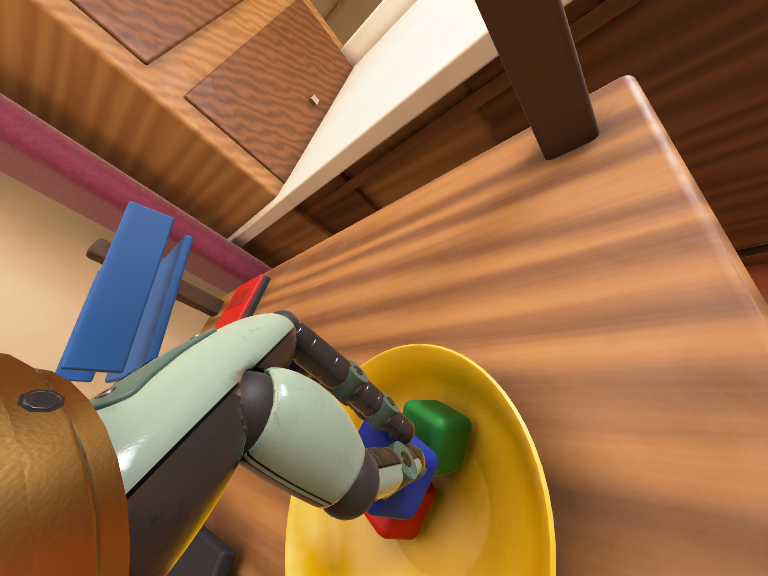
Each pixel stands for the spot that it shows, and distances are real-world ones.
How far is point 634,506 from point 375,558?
0.476 feet

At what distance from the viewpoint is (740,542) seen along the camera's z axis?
4.35 inches

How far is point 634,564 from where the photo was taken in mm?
124

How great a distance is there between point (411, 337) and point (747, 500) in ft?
0.67

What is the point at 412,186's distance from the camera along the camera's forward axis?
795 millimetres

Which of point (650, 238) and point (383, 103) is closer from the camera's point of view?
point (650, 238)

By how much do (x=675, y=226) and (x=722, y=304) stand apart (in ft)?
0.19

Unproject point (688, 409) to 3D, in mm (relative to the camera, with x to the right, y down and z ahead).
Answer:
(142, 57, 137)

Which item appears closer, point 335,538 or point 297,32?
point 335,538

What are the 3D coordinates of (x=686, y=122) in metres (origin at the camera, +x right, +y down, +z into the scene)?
(0.553, -0.302, 0.538)

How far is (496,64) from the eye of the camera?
523mm

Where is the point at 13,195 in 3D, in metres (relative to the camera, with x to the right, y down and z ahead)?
(-1.061, -0.265, 0.843)

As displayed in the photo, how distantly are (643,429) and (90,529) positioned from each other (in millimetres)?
198

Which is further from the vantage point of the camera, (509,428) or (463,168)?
(463,168)

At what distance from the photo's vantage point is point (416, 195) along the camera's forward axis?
42.1cm

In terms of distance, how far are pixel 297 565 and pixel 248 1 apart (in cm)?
140.3

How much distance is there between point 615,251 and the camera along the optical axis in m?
0.20

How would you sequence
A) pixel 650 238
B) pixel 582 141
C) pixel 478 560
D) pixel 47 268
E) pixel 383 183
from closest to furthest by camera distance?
pixel 478 560 < pixel 650 238 < pixel 582 141 < pixel 383 183 < pixel 47 268

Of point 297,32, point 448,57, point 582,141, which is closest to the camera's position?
point 582,141

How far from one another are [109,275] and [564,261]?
348mm

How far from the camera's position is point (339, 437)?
77mm

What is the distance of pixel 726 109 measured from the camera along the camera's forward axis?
511mm

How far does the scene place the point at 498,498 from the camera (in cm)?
15.9
